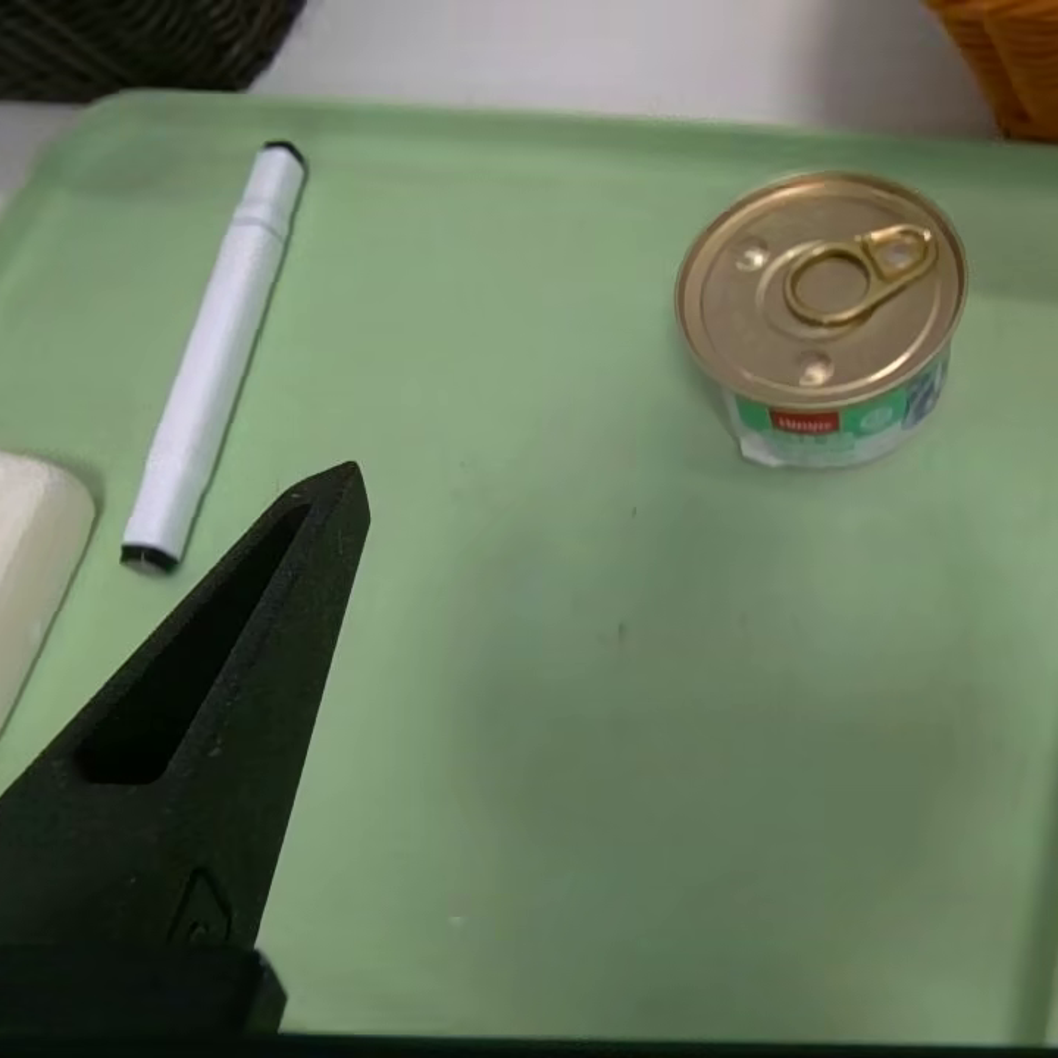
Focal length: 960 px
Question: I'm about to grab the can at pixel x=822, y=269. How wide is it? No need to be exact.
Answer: 6 centimeters

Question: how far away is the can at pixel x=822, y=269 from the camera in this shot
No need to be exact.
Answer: 23 centimeters

